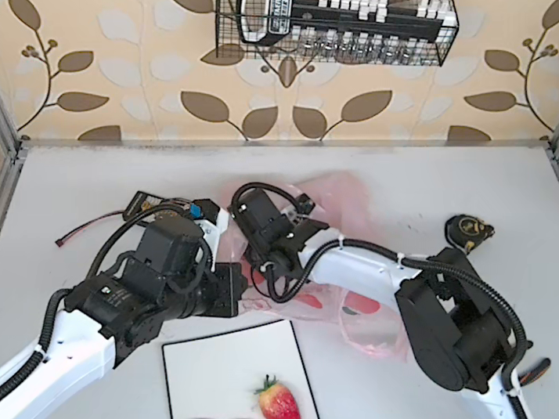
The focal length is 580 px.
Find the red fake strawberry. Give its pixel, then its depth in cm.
(281, 409), 82.8 cm
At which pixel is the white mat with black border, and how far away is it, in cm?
(203, 370), 118.5 cm
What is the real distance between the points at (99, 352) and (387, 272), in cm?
31.7
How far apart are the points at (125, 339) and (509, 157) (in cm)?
95.2
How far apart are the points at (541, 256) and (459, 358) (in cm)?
56.8
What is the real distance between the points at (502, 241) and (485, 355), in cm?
52.8
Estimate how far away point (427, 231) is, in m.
1.088
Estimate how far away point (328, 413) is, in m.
0.871
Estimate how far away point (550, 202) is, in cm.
114.8
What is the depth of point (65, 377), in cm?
49.8
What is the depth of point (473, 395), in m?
0.603
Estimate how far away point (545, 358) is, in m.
0.912
